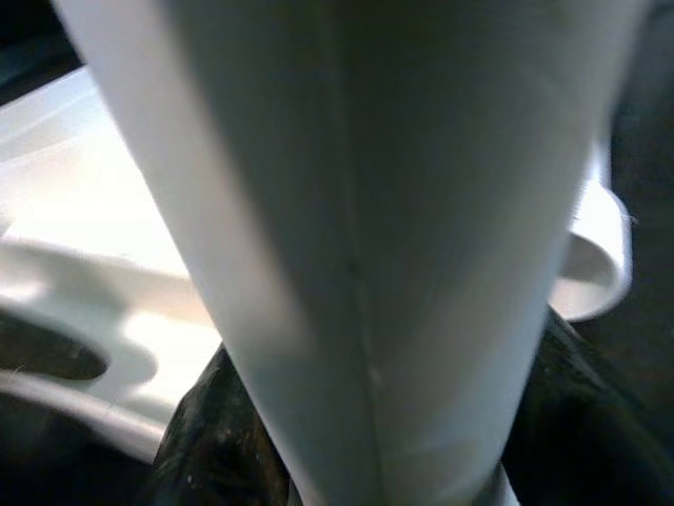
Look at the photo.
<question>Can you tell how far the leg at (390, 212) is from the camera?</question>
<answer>5.0 cm</answer>
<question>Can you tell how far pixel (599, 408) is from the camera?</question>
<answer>5.7 cm</answer>
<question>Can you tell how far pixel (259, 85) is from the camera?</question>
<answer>4.7 cm</answer>
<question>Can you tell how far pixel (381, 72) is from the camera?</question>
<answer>4.4 cm</answer>
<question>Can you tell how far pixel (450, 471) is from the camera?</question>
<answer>6.0 cm</answer>
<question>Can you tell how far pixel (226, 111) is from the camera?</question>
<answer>5.0 cm</answer>
